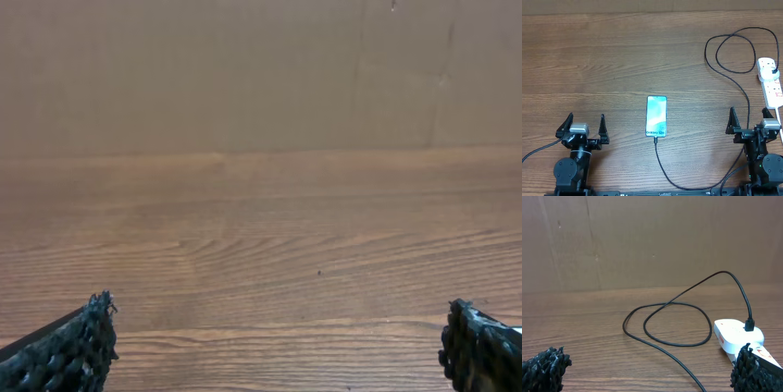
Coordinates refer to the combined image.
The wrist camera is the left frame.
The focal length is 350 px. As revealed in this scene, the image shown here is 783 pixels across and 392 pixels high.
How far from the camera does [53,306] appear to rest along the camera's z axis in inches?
13.04

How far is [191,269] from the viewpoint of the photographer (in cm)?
36.6

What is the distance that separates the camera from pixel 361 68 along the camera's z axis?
1.834 feet

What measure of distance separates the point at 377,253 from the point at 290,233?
99 mm

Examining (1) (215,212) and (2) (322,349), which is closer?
(2) (322,349)

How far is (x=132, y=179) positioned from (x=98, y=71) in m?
0.181

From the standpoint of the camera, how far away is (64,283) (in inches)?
14.02

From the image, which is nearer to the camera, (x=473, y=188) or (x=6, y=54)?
(x=473, y=188)

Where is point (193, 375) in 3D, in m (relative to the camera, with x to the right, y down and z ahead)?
(-0.049, 0.132, 0.264)

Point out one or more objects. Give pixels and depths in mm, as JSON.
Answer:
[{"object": "brown cardboard wall", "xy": [283, 75], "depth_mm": 566}]

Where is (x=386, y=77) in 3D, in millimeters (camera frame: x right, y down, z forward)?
(205, -195, 564)

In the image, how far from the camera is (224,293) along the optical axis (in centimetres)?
33.4

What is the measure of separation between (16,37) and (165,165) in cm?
28.1

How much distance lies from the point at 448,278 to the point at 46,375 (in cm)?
35.1

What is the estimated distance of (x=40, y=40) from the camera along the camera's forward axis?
54.5 centimetres

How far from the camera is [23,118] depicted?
23.71 inches

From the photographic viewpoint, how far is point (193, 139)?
2.023 ft

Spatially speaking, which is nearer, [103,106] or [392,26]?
[392,26]
